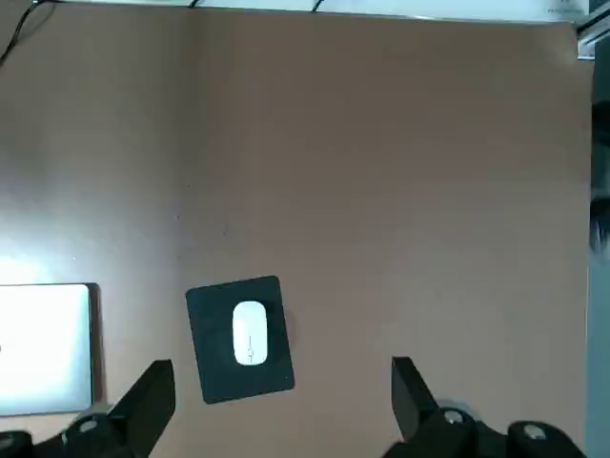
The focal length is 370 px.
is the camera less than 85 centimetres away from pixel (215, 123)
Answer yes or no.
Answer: Yes
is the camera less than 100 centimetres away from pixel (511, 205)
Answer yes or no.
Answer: Yes
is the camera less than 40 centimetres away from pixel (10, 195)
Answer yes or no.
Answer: No
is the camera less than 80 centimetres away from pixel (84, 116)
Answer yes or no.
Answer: Yes
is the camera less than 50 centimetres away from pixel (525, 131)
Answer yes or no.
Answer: No
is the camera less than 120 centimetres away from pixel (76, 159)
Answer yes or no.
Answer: Yes
